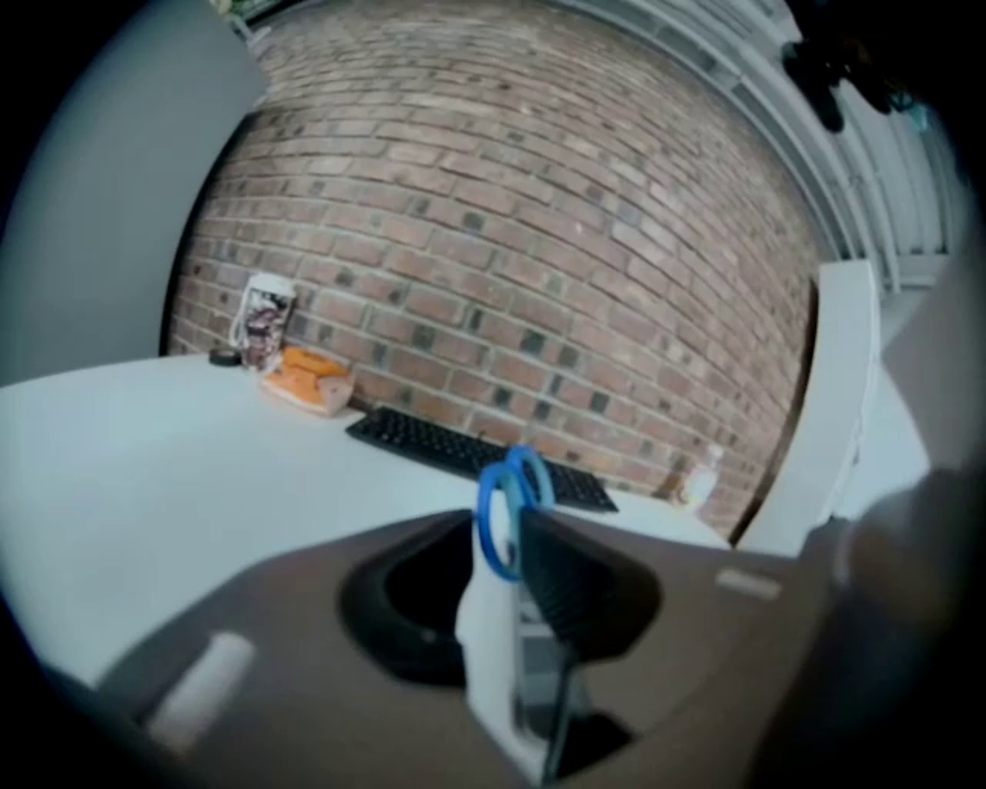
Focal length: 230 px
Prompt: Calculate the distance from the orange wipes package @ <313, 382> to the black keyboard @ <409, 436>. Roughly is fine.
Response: approximately 171 millimeters

